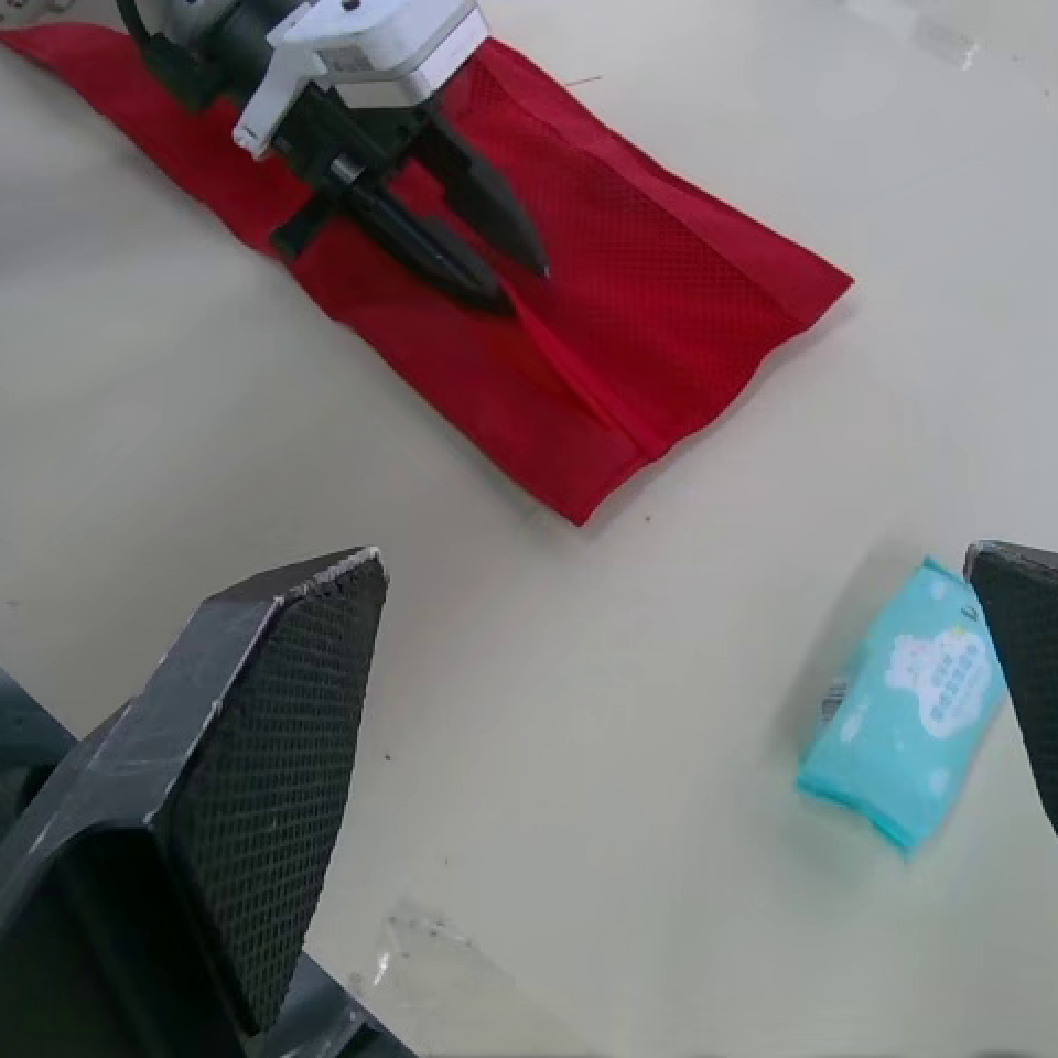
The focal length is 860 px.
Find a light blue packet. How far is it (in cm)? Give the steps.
Position in the image: (918, 695)
Edge pixels: (848, 663), (978, 742)
Span in the image = √((978 − 848)² + (742 − 663)²) = 152 px
Physical span ≈ 4.4 cm
Distance from the camera = focal length × physical span ÷ span in the image = 860 × 4.4 ÷ 152 = 24.9 cm
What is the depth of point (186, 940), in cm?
6.0
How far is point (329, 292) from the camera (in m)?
0.33
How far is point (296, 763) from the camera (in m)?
0.07
